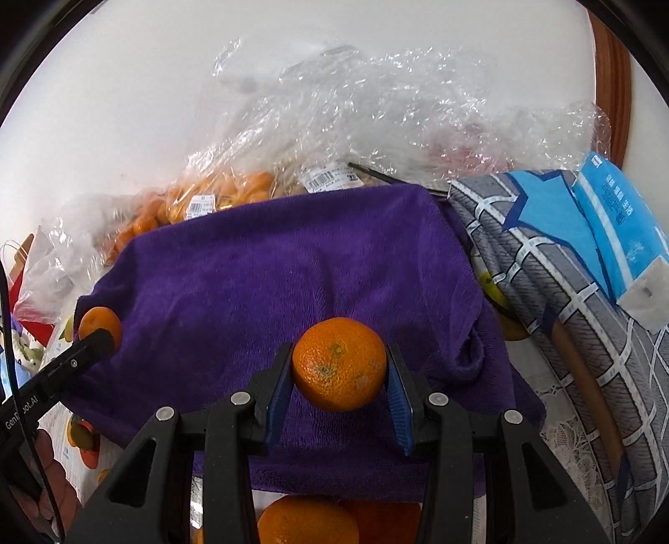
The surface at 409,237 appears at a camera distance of 18.5 centimeters.
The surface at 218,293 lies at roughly 19.7 centimeters from the camera.
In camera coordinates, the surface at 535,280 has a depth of 11.5 centimeters.
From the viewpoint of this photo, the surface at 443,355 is 12.4 centimeters away.
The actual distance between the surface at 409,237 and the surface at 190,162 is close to 33.3 centimeters.
